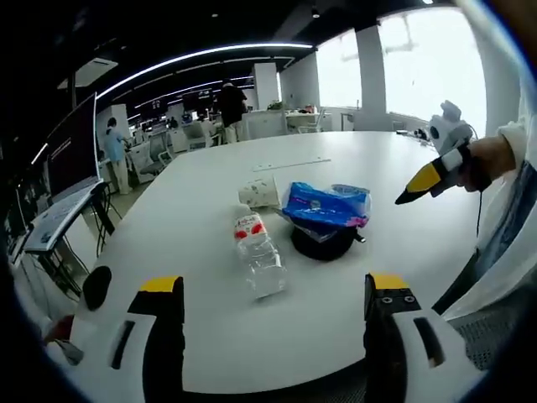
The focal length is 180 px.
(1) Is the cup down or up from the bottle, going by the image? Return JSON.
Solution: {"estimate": "up"}
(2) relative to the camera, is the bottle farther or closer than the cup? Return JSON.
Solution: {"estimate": "closer"}
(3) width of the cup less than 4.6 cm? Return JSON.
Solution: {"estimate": false}
